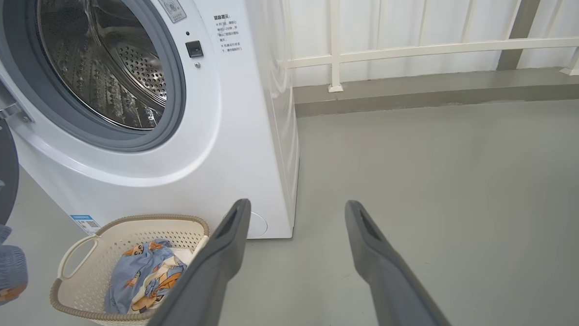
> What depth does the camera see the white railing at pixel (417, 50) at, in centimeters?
It's roughly 104.3cm from the lens.
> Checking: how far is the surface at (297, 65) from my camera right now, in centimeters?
Somewhere near 109.8cm.
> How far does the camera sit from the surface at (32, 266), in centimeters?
Its depth is about 63.7cm.
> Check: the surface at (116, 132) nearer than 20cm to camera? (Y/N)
N
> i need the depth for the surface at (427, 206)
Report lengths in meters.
Its depth is about 0.626m.
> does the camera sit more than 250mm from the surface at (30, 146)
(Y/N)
Y
